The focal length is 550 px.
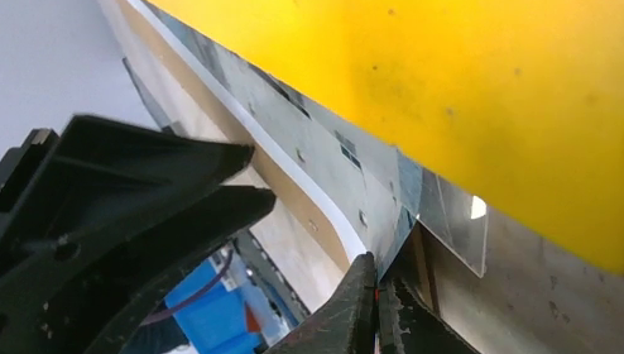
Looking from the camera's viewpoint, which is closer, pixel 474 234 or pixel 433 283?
pixel 474 234

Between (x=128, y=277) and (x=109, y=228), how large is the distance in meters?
0.041

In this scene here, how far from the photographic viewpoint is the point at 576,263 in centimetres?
8.1

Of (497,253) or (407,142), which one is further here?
(497,253)

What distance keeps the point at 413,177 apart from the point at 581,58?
3.16 inches

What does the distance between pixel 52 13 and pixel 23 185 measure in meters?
0.612

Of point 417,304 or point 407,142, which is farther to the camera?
point 417,304

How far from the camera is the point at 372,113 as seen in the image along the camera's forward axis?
0.237ft

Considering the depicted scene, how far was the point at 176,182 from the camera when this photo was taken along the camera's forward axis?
0.237 meters

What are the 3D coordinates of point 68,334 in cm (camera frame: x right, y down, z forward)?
(-10.4, 6.8, 25.2)

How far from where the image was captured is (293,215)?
25.4cm

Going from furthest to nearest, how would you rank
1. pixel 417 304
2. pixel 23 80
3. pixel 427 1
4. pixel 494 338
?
pixel 23 80, pixel 494 338, pixel 417 304, pixel 427 1

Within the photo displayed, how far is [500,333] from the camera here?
119mm

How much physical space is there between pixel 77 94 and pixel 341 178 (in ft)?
2.526

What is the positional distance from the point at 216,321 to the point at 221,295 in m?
0.061

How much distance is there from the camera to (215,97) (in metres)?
0.283

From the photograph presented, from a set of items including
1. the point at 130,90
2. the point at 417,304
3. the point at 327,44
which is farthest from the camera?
the point at 130,90

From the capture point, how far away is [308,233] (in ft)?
0.783

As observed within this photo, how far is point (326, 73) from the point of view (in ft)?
0.263

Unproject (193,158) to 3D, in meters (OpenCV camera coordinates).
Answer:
(-0.049, -0.008, 0.243)

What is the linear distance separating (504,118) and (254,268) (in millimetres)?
495

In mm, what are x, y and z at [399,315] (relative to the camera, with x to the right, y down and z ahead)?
(16, 25, 97)

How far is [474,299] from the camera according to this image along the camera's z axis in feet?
0.404
